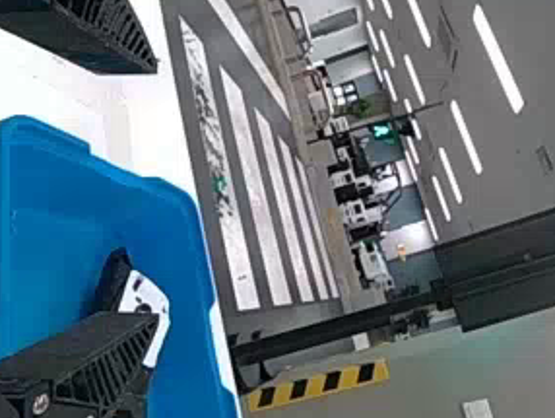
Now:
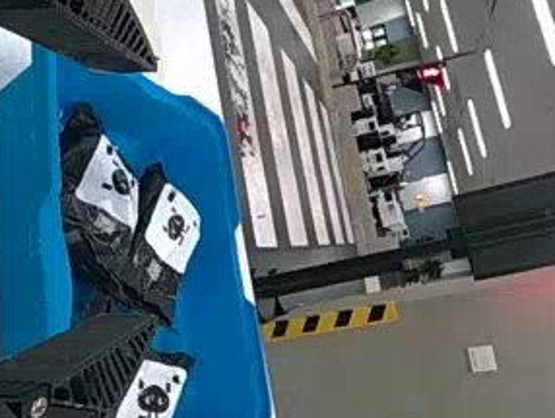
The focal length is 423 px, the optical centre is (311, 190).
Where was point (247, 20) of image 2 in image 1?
[221, 83]
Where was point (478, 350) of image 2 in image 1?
[473, 405]
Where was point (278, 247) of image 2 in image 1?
[261, 308]
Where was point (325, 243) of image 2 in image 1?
[309, 300]
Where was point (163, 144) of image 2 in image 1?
[132, 226]
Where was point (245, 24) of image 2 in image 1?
[219, 87]
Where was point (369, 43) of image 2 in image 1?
[340, 99]
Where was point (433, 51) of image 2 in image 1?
[402, 104]
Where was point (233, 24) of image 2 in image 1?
[207, 88]
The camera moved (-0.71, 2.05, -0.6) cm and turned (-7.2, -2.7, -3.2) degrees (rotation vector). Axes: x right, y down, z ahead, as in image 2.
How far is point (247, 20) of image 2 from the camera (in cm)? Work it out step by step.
Match in image 1: (221, 83)
Lens distortion: small
With the camera's turn undone = (221, 83) rotated by (7.2, 2.7, 3.2) degrees = (246, 21)
Disparity in x = 246 - 247 = -1 px, too small to triangulate
Depth by eye: about 350.2 cm
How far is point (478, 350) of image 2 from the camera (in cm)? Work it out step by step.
Match in image 1: (473, 405)
Lens distortion: small
With the camera's turn undone = (473, 405) rotated by (7.2, 2.7, 3.2) degrees = (476, 354)
Disparity in y = 354 - 350 = 4 px, too small to triangulate
Depth by eye: about 216.9 cm
